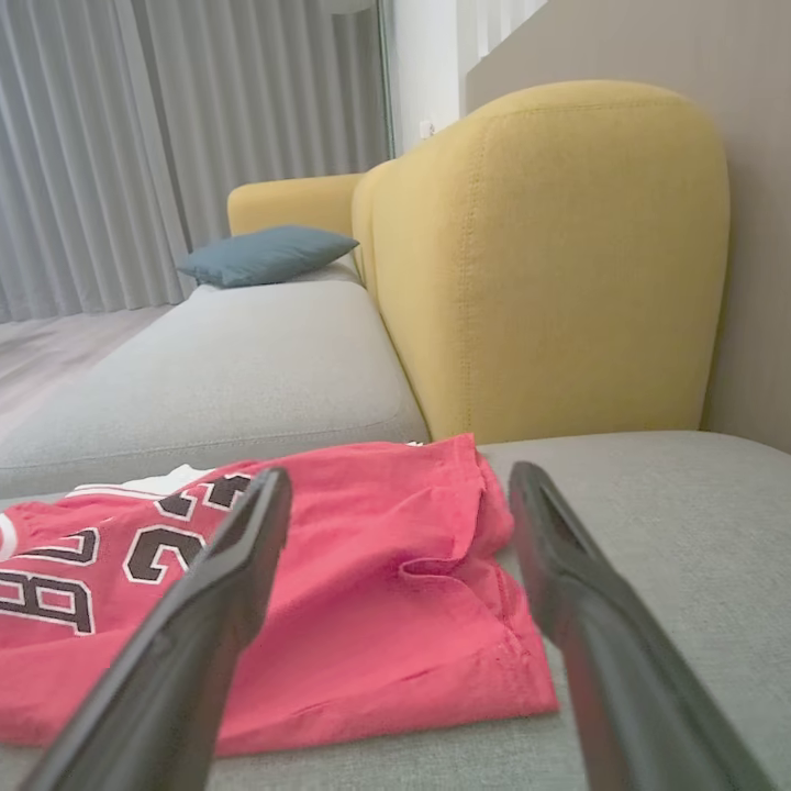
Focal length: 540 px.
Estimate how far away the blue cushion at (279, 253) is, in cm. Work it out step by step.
True span ≈ 52.7 cm
Endpoints: (191, 275), (348, 237)
Span in the image = sqrt((348 - 191)^2 + (275 - 237)^2) = 162 px
Depth = focal length * true span / span in the image = 540 * 52.7 / 162 = 175.7 cm
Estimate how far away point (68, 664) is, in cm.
24.9
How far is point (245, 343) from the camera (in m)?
0.91
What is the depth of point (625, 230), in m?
0.52
